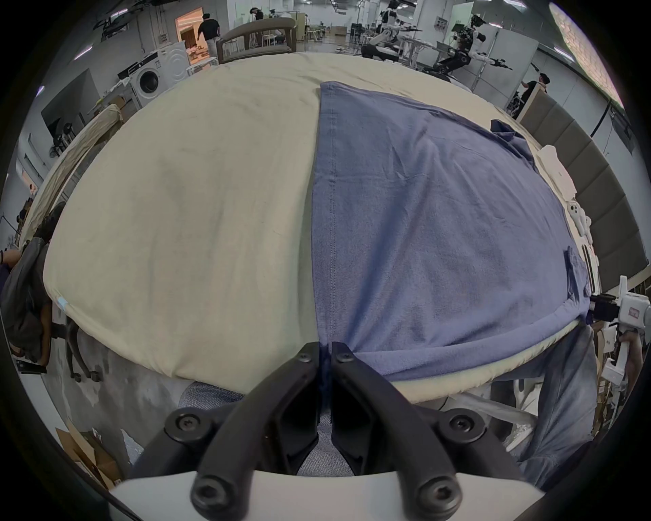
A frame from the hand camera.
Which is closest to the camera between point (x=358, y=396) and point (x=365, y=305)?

Point (x=358, y=396)

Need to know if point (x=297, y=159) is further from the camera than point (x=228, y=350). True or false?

True

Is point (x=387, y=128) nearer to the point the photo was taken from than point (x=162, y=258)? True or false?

False

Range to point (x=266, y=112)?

Around 0.238m

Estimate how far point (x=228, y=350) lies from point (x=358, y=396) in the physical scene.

Around 0.113m

